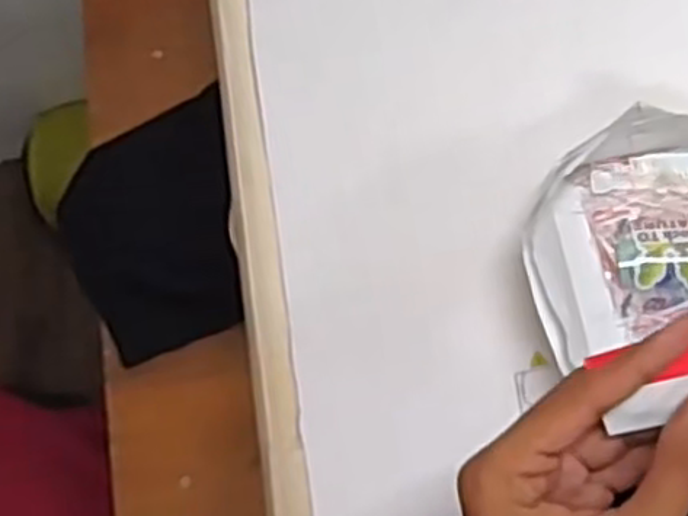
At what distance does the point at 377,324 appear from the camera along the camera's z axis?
58.7 cm

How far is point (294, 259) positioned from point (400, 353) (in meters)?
0.085

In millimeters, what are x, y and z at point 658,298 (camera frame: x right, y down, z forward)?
(176, 24, 524)

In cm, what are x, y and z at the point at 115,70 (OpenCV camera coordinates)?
(-17.3, -15.4, 84.5)

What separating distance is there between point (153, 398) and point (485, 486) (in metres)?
0.472

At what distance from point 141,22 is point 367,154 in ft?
1.119

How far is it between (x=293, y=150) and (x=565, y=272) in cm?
18.7

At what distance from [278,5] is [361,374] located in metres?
0.240

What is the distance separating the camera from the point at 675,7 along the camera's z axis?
1.872 ft

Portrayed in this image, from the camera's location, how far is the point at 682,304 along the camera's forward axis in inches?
20.57

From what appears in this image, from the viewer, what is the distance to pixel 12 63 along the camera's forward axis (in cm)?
200.5

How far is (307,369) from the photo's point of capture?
58.6 cm

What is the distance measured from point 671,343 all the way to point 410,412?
0.836ft

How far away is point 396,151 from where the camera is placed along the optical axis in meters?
0.603

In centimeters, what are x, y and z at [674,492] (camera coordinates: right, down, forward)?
(11.5, 8.2, 32.9)

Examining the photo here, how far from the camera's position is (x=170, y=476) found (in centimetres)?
76.2

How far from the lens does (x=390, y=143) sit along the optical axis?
605mm

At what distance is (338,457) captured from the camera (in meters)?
0.573
